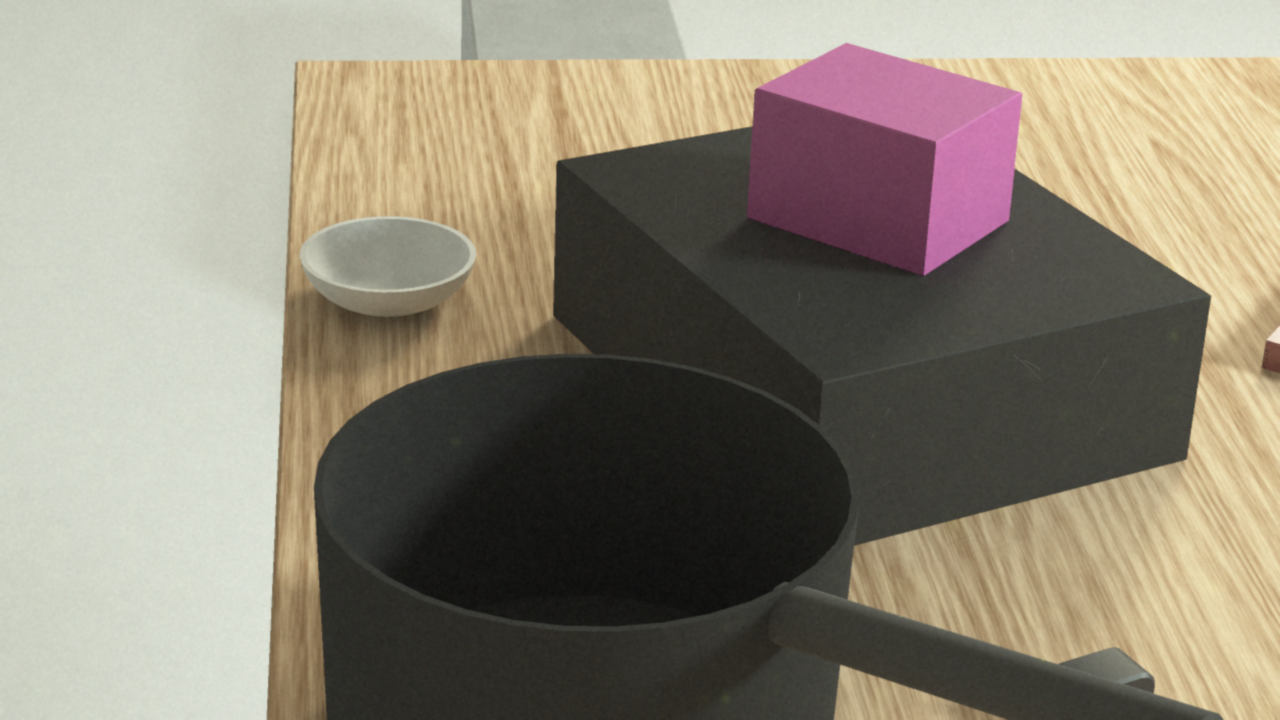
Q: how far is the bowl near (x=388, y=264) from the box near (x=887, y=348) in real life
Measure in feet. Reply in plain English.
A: Close to 1.1 ft.
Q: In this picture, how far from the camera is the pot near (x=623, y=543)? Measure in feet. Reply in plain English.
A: It's roughly 3.6 ft from the lens.
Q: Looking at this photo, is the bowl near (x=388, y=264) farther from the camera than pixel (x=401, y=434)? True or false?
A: True.
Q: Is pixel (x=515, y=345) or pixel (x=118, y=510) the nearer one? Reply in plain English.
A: Pixel (x=515, y=345) is closer.
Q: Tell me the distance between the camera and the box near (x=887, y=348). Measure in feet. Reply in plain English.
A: The camera is 3.7 ft from the box near (x=887, y=348).
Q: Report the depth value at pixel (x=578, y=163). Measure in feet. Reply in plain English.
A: About 4.3 ft.
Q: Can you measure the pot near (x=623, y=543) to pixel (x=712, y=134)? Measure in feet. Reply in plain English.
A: Close to 1.0 ft.
